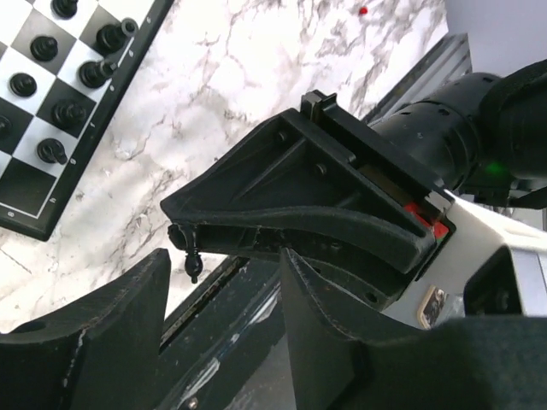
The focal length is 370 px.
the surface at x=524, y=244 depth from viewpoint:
0.153 m
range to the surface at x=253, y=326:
0.435 m
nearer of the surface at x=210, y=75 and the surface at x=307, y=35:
The surface at x=210, y=75
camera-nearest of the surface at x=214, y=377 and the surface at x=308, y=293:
The surface at x=308, y=293
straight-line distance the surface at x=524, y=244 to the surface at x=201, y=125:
0.276 m
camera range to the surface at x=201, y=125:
0.352 m
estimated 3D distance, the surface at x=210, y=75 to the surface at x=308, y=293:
0.301 m
